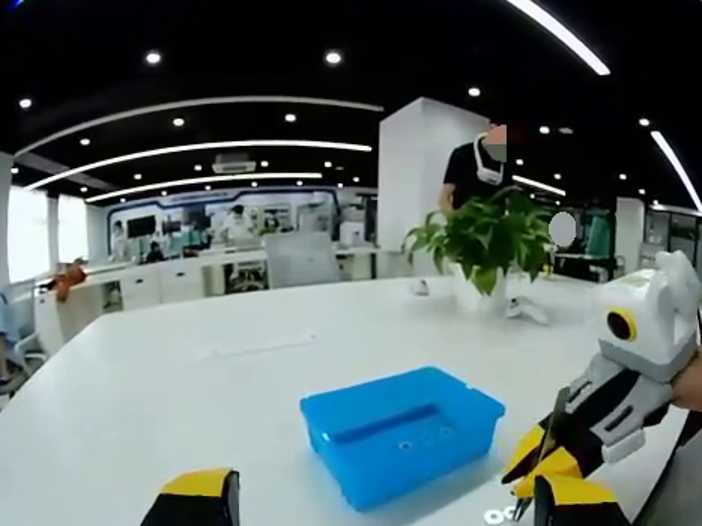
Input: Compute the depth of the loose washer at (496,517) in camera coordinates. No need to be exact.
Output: 17 centimeters.
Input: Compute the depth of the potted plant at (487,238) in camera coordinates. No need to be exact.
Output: 67 centimeters.
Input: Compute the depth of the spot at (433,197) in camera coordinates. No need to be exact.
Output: 307 centimeters.
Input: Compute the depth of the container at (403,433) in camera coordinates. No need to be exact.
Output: 30 centimeters.
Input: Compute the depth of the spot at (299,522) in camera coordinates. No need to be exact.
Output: 18 centimeters.
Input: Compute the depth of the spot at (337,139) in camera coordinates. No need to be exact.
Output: 489 centimeters.
